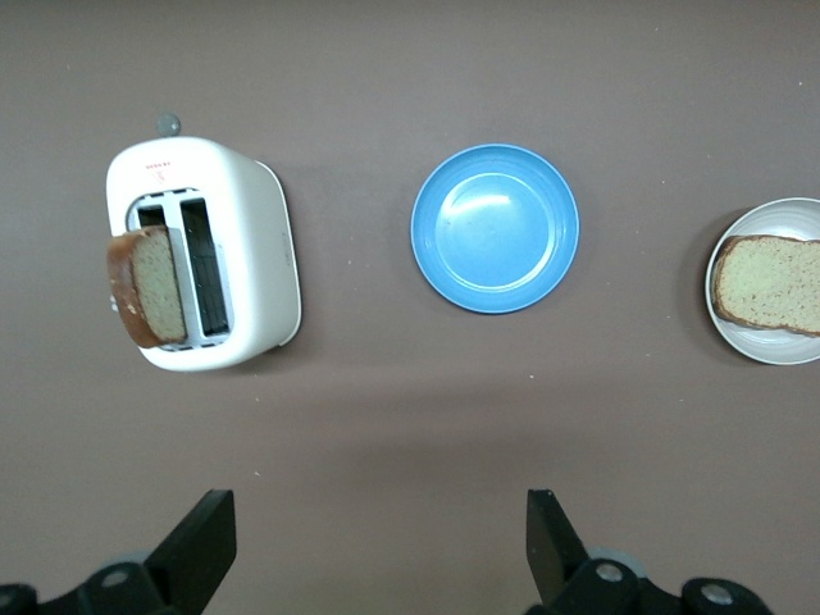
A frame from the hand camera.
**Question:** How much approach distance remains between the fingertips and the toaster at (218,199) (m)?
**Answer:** 0.31 metres.

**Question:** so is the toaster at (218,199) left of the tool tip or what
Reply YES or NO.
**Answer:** YES.

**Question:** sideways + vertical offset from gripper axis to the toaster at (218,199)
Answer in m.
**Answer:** Left: 0.17 metres and up: 0.14 metres.

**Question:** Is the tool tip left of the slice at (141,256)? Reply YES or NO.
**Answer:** NO.

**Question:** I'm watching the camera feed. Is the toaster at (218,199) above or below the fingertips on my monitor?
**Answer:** Above.

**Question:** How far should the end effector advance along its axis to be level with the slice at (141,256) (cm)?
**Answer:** 26 centimetres.

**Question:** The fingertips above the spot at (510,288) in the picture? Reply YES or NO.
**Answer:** NO.

